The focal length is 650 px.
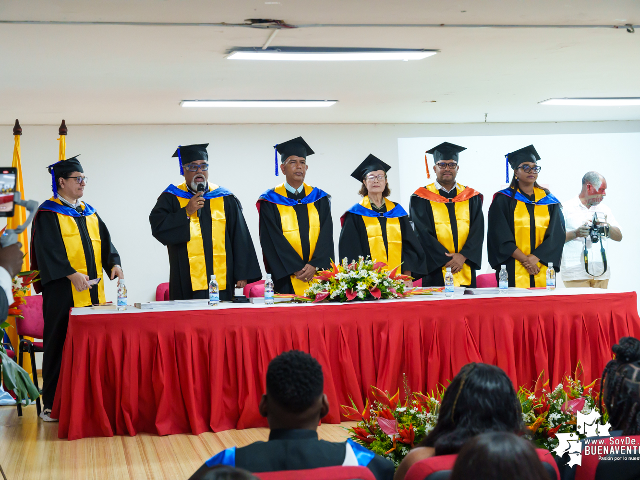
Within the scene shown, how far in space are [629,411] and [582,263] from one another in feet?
18.0

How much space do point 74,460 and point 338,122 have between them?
209 inches

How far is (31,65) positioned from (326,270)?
106 inches

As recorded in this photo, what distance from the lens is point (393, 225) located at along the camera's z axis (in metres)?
5.65

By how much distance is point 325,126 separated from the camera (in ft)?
26.3

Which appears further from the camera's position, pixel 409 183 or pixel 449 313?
pixel 409 183

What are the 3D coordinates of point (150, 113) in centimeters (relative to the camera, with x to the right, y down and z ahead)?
(-178, -133, 682)

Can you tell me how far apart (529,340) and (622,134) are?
5.14 metres

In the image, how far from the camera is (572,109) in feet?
25.3

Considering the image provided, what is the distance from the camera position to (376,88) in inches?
243

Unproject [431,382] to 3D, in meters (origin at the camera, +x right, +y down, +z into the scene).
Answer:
(0.76, 0.96, 4.42)

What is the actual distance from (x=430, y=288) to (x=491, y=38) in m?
1.88

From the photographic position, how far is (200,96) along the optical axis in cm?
618

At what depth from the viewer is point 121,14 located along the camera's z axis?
3.77m

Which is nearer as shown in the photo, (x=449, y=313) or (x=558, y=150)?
(x=449, y=313)

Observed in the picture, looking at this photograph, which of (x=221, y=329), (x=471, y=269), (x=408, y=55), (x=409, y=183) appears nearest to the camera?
(x=221, y=329)

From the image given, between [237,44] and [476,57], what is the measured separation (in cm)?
191

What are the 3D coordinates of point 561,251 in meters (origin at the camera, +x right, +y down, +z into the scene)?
(2.21, 0.10, 5.99)

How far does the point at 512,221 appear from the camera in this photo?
5.98 meters

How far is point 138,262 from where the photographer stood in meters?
7.41

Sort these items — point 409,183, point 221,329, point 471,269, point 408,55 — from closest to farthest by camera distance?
point 221,329 → point 408,55 → point 471,269 → point 409,183

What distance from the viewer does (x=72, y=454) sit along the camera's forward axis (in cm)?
379
